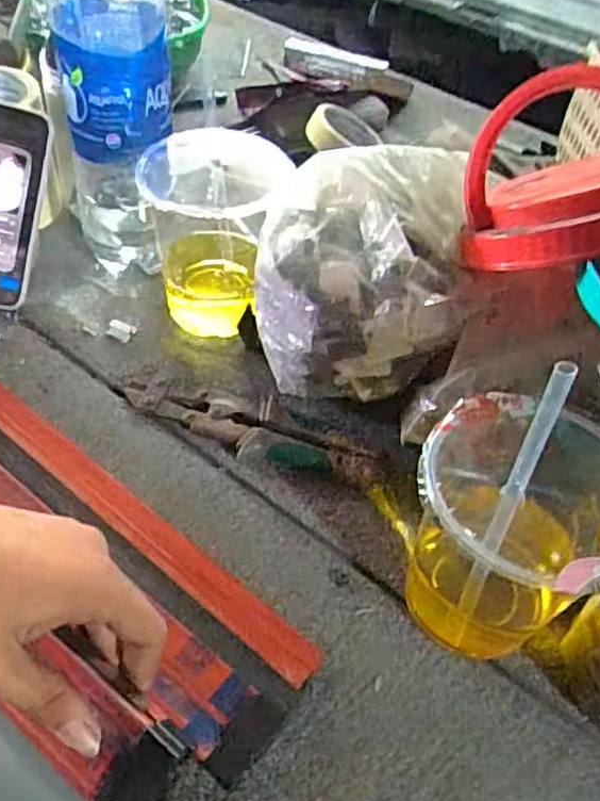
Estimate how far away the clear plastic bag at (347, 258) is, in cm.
47.5
